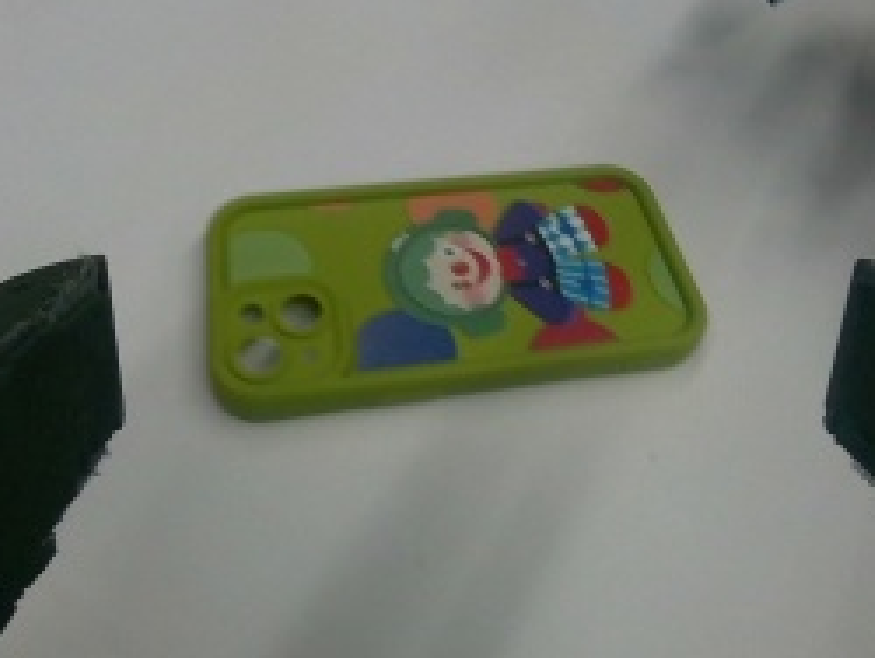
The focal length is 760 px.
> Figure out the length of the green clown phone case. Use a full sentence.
Judging from the image, the green clown phone case is about 150 millimeters long.
